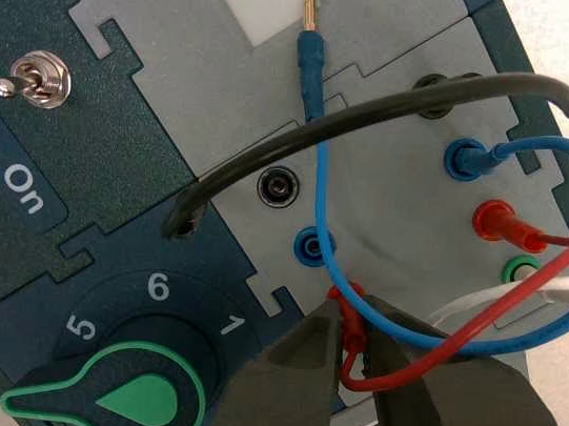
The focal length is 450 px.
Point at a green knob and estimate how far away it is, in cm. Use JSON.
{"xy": [110, 398], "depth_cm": 13.9}
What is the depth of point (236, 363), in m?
0.16
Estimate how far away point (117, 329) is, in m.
0.15
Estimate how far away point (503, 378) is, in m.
0.08
